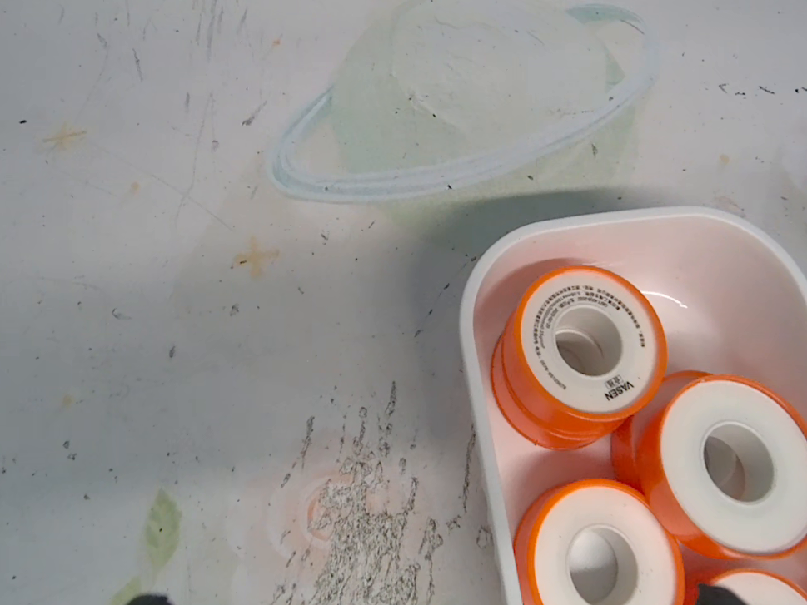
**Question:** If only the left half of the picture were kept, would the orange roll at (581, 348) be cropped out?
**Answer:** yes

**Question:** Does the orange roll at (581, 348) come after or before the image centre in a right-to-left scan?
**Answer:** before

